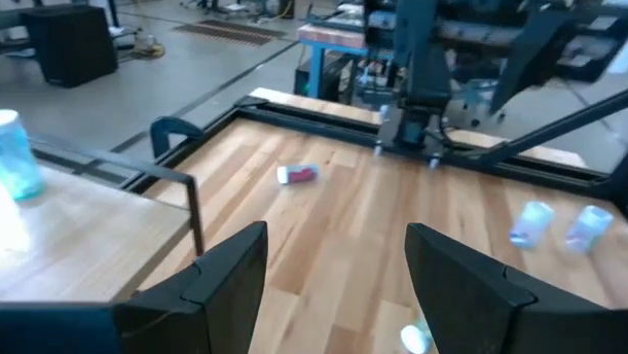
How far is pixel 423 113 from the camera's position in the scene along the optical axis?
0.606 m

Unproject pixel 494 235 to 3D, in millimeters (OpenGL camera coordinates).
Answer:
(262, -84, -481)

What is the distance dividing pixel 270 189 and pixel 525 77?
371 mm

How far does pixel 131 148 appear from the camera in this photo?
2078 mm

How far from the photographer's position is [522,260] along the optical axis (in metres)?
0.442

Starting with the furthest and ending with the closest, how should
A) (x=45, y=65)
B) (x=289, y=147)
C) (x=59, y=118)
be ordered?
(x=45, y=65)
(x=59, y=118)
(x=289, y=147)

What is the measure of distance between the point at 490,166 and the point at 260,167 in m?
0.418

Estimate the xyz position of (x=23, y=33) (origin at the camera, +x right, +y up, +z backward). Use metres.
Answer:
(-2.573, 1.268, -2.918)

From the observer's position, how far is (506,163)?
2.046 ft

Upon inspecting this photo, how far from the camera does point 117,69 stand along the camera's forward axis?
10.350 feet

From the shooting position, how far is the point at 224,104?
2.715m

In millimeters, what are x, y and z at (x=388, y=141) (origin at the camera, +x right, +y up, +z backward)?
(142, 68, -642)

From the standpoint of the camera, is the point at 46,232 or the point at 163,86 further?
the point at 163,86

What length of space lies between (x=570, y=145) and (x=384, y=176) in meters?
2.753

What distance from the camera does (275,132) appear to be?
0.683 meters

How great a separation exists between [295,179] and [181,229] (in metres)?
0.307

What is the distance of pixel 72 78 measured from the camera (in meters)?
2.739

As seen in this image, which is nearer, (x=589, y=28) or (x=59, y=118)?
(x=589, y=28)

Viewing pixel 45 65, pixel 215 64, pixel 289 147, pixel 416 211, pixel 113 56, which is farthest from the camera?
pixel 215 64

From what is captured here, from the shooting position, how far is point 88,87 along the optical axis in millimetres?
2784

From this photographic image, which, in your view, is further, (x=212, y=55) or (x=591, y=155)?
(x=212, y=55)

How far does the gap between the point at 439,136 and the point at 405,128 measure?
0.069 metres

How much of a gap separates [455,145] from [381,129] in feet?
0.475
